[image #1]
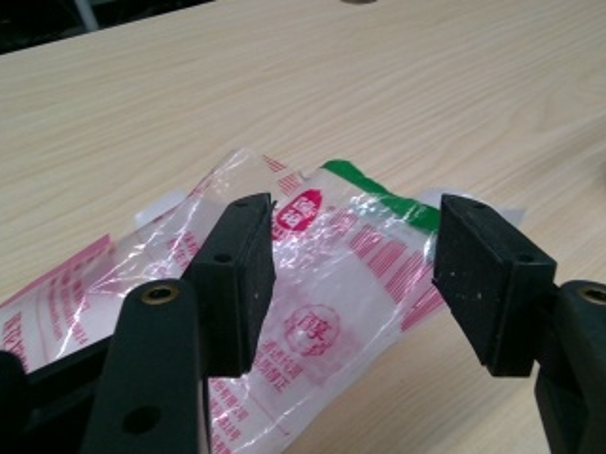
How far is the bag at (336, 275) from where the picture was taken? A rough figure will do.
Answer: Approx. 16 cm.
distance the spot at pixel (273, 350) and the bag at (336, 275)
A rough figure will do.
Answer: Approx. 4 cm.
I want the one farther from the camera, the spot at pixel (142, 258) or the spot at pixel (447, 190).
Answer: The spot at pixel (447, 190).
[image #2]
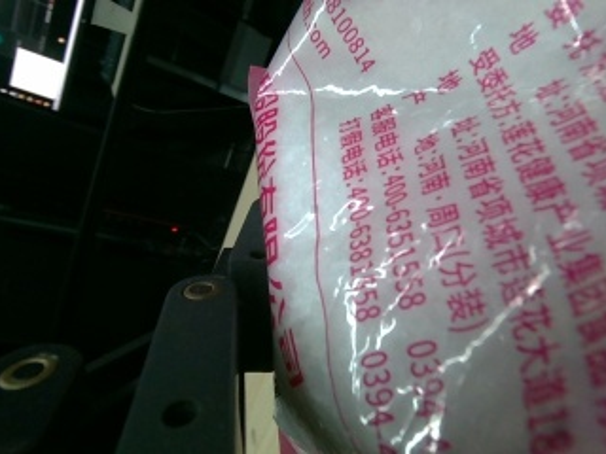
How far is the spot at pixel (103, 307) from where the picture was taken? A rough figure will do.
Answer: Approx. 135 cm.
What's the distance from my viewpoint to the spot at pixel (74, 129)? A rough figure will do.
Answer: Approx. 152 cm.
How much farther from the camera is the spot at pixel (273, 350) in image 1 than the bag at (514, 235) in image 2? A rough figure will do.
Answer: 8 cm.
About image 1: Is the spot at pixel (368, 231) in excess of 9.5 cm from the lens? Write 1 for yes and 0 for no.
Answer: 1
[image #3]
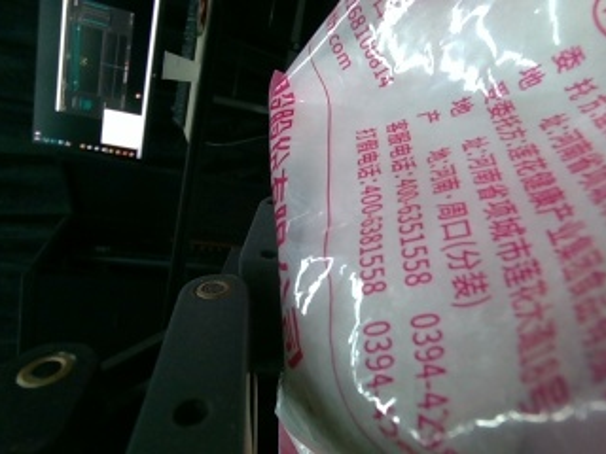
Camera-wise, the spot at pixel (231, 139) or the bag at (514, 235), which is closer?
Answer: The bag at (514, 235).
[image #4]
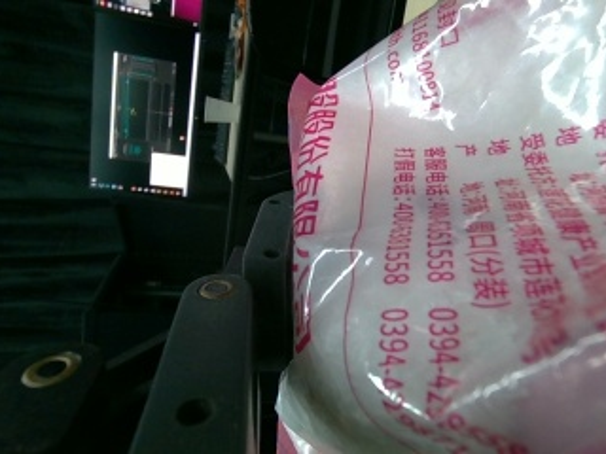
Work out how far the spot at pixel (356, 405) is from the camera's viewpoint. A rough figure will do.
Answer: Approx. 7 cm.
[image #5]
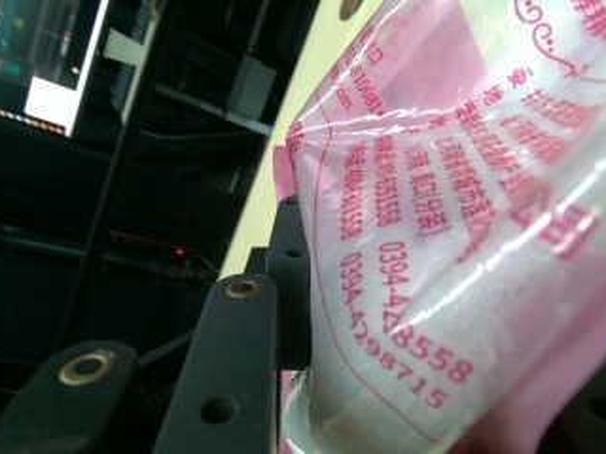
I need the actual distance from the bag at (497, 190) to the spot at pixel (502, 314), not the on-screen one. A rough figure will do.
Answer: Approx. 3 cm.
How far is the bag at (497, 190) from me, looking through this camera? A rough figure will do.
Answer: Approx. 7 cm.
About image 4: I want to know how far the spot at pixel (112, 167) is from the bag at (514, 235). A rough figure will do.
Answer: Approx. 166 cm.
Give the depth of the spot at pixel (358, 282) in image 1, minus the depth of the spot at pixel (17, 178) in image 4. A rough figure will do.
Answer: -156 cm.
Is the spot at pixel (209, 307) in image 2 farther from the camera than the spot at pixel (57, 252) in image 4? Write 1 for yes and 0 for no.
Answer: 0
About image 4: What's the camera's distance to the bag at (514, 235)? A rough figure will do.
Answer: Approx. 8 cm.
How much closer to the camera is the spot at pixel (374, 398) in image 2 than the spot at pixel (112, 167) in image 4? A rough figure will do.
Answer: 149 cm.
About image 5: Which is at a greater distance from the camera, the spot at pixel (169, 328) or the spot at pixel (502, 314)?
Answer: The spot at pixel (169, 328).
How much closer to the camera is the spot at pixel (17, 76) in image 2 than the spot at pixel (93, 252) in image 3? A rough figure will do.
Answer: 36 cm.
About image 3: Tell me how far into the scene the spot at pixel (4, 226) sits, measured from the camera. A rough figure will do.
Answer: Approx. 168 cm.
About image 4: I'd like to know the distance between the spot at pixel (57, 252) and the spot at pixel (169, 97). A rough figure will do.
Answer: Approx. 83 cm.
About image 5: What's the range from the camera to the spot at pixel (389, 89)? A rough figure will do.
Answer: Approx. 10 cm.
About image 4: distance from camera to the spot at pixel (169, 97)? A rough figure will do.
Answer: Approx. 151 cm.
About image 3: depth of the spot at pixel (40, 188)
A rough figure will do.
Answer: Approx. 167 cm.
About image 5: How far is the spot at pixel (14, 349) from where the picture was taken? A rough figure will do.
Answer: Approx. 131 cm.
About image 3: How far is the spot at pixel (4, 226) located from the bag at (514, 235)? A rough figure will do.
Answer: Approx. 201 cm.
